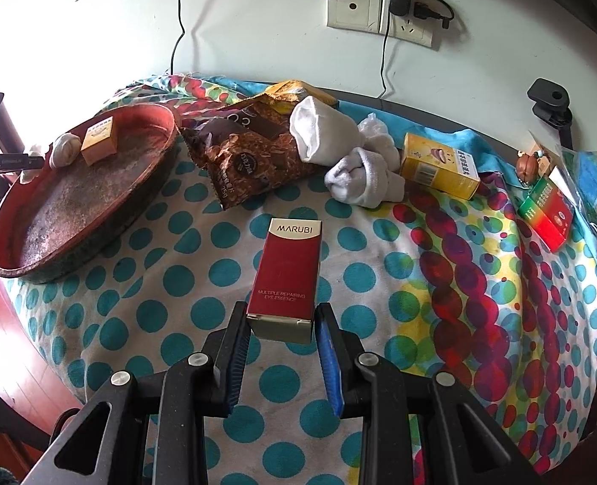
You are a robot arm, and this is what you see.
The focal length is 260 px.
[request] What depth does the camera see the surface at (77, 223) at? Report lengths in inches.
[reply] It's roughly 8.6in from the lens.
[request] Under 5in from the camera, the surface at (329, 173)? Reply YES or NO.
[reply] NO
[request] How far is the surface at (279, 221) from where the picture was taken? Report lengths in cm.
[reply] It's about 14.3cm away.
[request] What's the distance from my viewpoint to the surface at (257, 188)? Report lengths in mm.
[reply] That's 212mm.
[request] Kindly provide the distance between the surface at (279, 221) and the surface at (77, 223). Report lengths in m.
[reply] Just about 0.252m.
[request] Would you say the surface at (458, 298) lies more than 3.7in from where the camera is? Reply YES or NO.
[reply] YES
